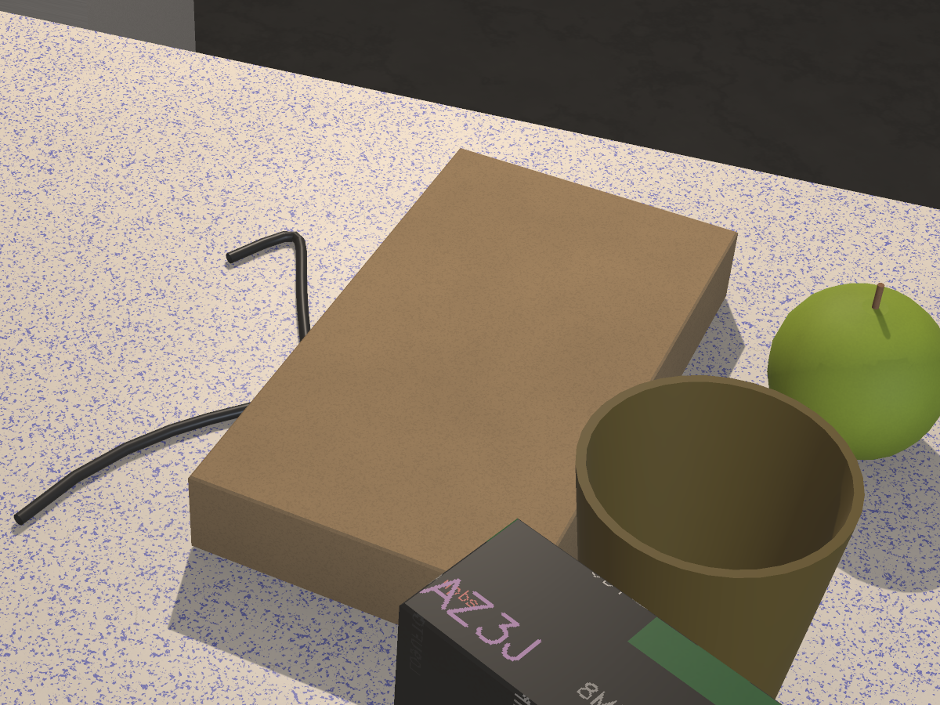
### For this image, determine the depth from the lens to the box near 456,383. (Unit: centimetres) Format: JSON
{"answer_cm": 66.0}

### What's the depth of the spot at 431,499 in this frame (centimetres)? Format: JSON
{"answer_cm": 61.6}

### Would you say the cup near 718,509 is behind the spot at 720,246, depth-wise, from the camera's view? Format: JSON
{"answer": false}

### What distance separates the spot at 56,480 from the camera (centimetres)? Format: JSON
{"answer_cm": 65.9}

